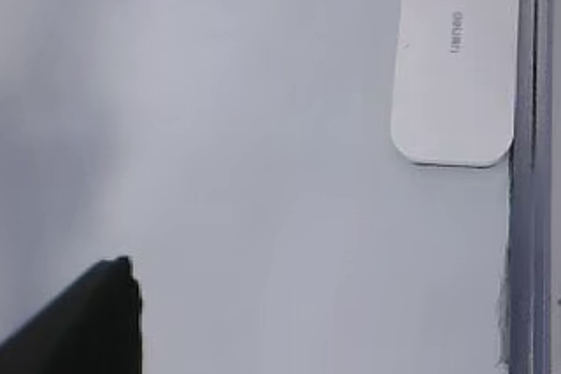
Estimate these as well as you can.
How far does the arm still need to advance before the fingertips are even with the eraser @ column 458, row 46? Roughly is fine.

32 centimetres.

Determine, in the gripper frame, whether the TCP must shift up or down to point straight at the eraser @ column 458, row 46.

Down.

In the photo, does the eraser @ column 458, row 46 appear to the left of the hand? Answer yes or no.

No.

